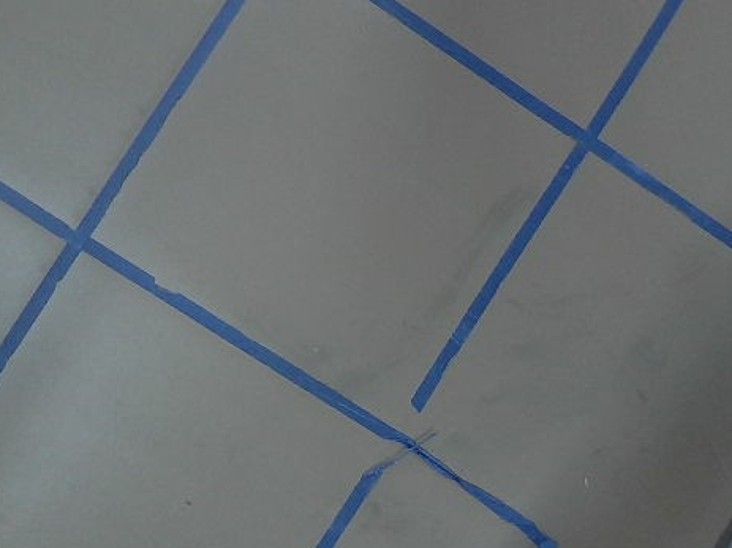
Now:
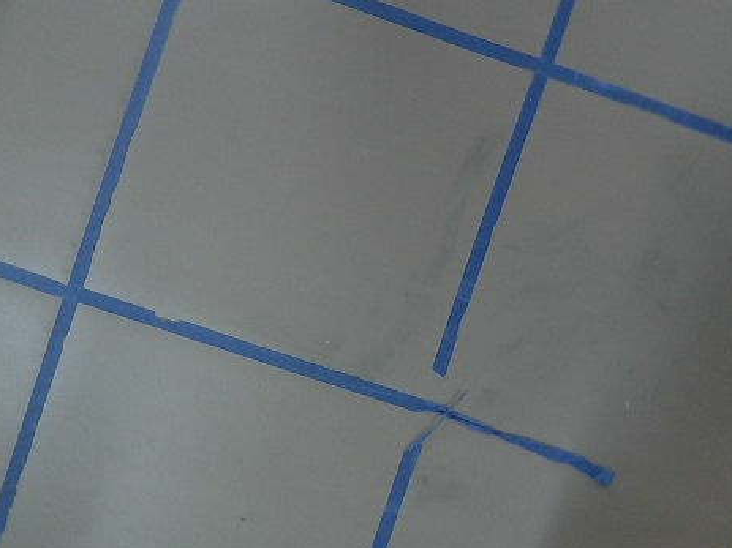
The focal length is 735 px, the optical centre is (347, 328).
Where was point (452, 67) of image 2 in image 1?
[501, 117]
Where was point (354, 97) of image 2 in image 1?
[401, 121]
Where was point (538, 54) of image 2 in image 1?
[584, 125]
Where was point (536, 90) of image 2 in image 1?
[574, 160]
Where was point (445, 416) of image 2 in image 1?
[411, 450]
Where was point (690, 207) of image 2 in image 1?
[690, 308]
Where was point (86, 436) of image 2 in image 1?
[53, 383]
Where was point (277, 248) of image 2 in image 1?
[290, 247]
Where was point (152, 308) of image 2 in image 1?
[153, 274]
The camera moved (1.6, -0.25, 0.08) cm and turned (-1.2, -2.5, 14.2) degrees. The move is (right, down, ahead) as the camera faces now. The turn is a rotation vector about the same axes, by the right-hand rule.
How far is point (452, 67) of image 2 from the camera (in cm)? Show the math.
In image 1: (501, 117)
Lens distortion: small
Corrected for the turn = (501, 117) rotated by (1.2, 2.5, -14.2) degrees = (476, 63)
Shift in x = 476 − 452 = 24 px
Pixels from centre = 476 − 347 = 129 px
Depth = (focal length × move right − pixels from centre × move ahead) ÷ shift = (735 × 1.6 − 129 × 0.08) ÷ 24 = (1176 − 10.32) ÷ 24 = 1165.68 ÷ 24 = 48.6 cm
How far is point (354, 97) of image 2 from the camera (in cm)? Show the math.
In image 1: (401, 121)
Lens distortion: small
Corrected for the turn = (401, 121) rotated by (1.2, 2.5, -14.2) degrees = (379, 93)
Shift in x = 379 − 354 = 25 px
Pixels from centre = 379 − 347 = 32 px
Depth = (focal length × move right − pixels from centre × move ahead) ÷ shift = (735 × 1.6 − 32 × 0.08) ÷ 25 = (1176 − 2.56) ÷ 25 = 1173.44 ÷ 25 = 46.9 cm
